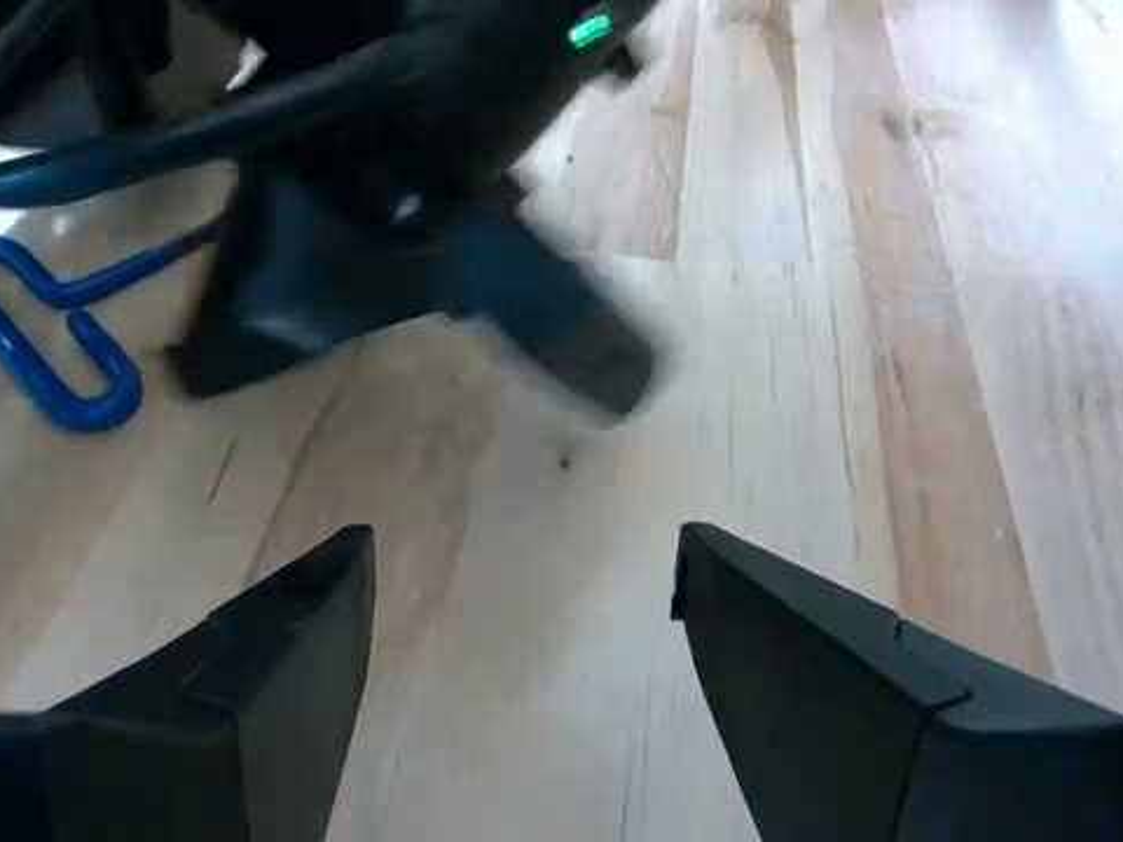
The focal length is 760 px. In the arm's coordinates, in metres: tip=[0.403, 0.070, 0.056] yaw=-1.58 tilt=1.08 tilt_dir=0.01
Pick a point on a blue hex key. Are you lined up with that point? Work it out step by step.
Blue hex key: at (97, 412)
Where the gripper would land if lowered vertically: (527, 723)
Gap right in the image: about -0.115 m
Gap up in the image: about 0.083 m
Image right, in the arm's axes = (cos(yaw), sin(yaw)) = (cos(-1.58), sin(-1.58)) = (-0.009, -1.000)
Image up, in the arm's axes = (-sin(yaw), cos(yaw)) = (1.000, -0.009)
Move = gap right * image right + gap up * image up = -0.115 * (-0.009, -1.000) + 0.083 * (1.000, -0.009) = (0.084, 0.114) m
Target = tip + move = (0.403, 0.070) + (0.084, 0.114) = (0.487, 0.184) m
Distance to move = sqrt(0.084^2 + 0.114^2) = 0.142 m
Lined up (within 0.02 m)? 0.142 >= 0.02, so no
